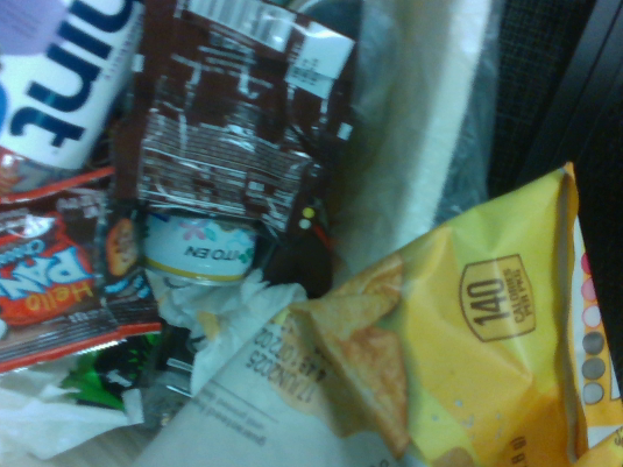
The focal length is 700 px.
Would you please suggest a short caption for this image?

Jumbled snack wrappers and drink containers

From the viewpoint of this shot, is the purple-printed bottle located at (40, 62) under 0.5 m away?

yes

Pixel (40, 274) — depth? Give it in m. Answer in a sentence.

Relative to the camera, pixel (40, 274) sits at a depth of 0.321 m.

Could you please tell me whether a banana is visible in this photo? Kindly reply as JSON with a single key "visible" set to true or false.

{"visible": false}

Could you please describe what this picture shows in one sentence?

A slightly blurry close-up shows a yellow chip bag, a Hello Panda packet, a brown wrapper and other packaging piled together, with crumpled white material among them and a dark surface at the upper right.

